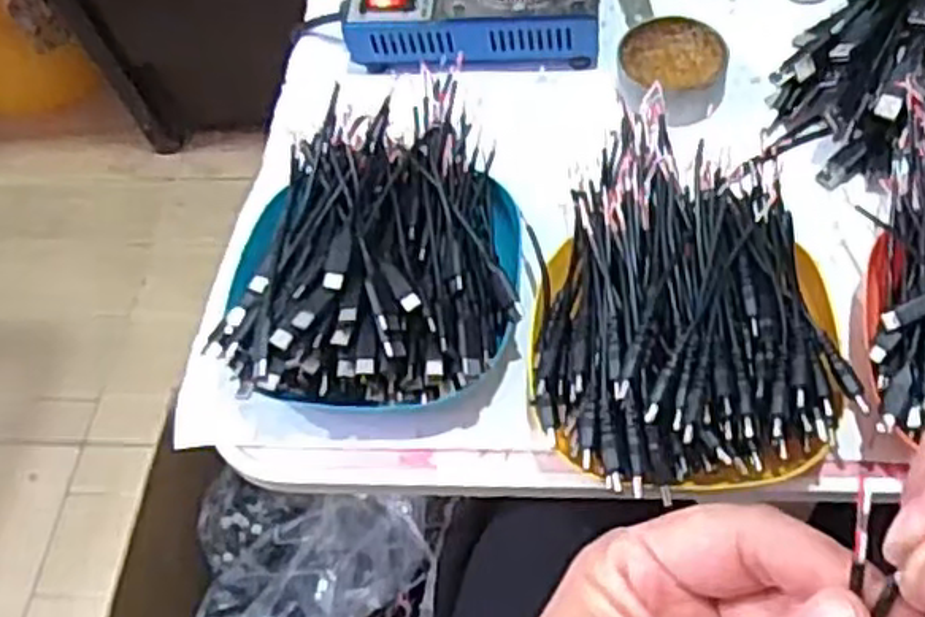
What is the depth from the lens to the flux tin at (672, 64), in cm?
56.8
